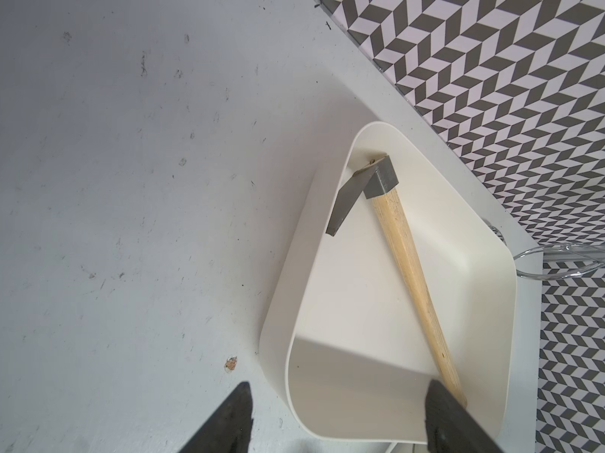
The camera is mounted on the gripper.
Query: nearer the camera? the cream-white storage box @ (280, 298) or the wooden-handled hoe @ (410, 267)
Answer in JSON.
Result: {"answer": "cream-white storage box"}
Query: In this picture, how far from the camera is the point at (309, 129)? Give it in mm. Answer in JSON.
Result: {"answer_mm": 307}
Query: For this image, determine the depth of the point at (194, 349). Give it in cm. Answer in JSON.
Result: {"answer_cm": 21.4}
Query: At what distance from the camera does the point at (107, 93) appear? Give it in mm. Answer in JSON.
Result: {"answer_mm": 207}
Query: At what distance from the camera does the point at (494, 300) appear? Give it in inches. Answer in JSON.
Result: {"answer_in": 14.4}
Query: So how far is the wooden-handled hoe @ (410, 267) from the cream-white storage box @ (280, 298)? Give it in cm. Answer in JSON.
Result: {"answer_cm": 17.1}
